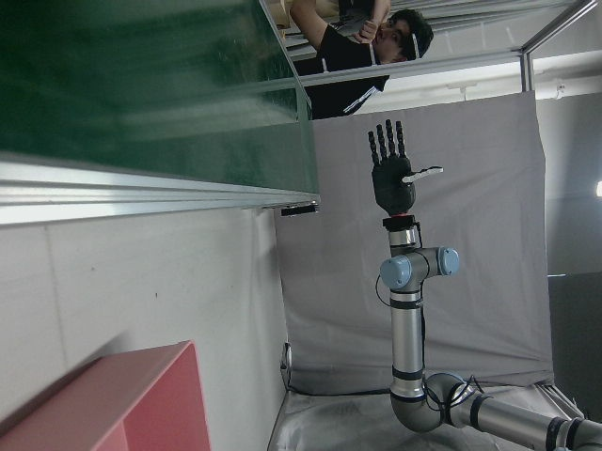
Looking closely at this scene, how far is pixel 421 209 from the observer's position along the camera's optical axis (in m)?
1.487

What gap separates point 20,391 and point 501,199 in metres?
1.442

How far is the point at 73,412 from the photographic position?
14.19 inches

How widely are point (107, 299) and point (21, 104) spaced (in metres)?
0.429

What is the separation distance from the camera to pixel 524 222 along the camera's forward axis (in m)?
1.465

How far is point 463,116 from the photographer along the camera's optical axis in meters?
1.450

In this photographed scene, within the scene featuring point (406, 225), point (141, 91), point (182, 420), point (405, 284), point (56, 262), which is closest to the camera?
point (141, 91)

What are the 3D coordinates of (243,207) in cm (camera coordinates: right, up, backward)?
(-5.5, 1.6, -40.0)

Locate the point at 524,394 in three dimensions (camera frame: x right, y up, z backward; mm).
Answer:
(740, -565, -1445)

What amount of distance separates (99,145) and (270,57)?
1.639 feet

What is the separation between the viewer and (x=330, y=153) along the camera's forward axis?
1.493 metres

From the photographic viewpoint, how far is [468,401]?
43.49 inches

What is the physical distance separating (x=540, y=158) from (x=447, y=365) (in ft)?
2.532

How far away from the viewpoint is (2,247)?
14.46 inches

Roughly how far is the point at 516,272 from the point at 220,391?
3.618 feet

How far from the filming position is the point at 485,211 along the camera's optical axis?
57.87 inches

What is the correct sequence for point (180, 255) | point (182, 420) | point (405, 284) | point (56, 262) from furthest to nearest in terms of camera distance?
point (405, 284) > point (180, 255) > point (182, 420) > point (56, 262)

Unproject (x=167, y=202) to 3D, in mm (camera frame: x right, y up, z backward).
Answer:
(-69, 12, -224)

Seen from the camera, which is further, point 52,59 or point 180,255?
point 180,255

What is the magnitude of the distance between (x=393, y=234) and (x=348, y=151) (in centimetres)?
42.2

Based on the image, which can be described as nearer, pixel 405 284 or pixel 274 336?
pixel 405 284

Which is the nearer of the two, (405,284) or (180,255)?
(180,255)

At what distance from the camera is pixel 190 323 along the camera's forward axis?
0.738 m
